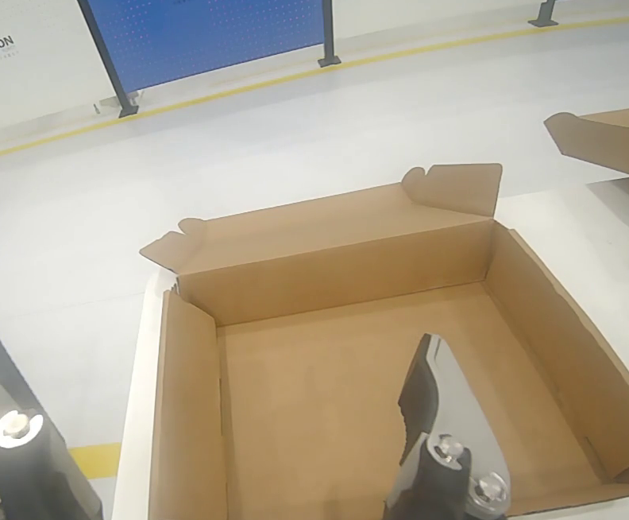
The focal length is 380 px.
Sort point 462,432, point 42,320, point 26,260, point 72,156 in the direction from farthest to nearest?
point 72,156, point 26,260, point 42,320, point 462,432

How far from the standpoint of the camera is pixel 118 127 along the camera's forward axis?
100.96 inches

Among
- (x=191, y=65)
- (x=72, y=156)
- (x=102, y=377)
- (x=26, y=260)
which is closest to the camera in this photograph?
(x=102, y=377)

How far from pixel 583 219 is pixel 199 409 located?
18.50 inches

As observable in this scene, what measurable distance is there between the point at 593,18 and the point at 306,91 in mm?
1992

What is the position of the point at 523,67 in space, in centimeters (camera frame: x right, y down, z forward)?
(114.8, -105.4, 247.3)

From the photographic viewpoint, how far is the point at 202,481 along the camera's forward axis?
24.5 cm

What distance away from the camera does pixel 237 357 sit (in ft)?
1.19

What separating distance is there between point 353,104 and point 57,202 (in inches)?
69.54

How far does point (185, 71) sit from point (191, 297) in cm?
271.5

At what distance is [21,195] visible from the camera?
2.08 m

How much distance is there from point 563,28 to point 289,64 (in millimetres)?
1763

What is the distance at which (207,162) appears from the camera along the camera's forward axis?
208.8cm

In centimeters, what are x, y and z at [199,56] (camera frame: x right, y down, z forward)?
(-75.3, -134.0, 259.5)

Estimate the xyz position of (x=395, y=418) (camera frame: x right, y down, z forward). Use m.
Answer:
(0.068, 0.131, 0.317)

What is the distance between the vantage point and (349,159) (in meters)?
1.97

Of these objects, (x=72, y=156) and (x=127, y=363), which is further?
(x=72, y=156)

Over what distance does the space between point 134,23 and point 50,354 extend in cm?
212.2

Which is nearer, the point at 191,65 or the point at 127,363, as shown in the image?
the point at 127,363

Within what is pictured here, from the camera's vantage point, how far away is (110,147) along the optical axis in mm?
2361

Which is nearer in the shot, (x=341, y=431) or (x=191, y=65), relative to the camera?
(x=341, y=431)

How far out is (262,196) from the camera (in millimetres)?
1816

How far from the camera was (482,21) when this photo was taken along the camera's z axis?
114.11 inches
